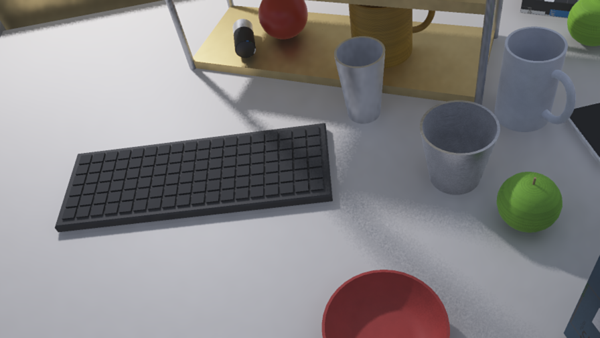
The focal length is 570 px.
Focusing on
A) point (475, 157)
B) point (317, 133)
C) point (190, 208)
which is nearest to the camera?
point (475, 157)

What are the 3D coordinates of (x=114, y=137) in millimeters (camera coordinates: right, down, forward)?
(-276, -46, 843)

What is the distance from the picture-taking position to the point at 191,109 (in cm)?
86.1

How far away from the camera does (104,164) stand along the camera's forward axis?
78.4 cm

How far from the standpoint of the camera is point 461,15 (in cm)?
92.1

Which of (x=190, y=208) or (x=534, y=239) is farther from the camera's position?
(x=190, y=208)

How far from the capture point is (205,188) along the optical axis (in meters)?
0.730

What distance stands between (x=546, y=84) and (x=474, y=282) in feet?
0.845

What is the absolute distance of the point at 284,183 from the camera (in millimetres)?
715

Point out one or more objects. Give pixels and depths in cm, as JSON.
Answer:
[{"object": "battery", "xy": [244, 38], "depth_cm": 88.0}, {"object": "keyboard", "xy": [198, 178], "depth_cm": 74.2}, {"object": "cup", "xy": [461, 137], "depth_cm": 70.0}, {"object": "mug", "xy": [532, 80], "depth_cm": 67.3}]

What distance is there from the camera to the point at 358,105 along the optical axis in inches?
29.93

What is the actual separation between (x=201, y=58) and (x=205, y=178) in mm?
262

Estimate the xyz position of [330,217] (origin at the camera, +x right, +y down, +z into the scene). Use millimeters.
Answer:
(37, 59, 691)

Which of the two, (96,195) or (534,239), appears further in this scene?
(96,195)

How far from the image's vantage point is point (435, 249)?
0.641 m

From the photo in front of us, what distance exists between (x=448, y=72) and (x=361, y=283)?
36.6 centimetres

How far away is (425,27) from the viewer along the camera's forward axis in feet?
2.765

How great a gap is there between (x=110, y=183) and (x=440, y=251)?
43.7 centimetres
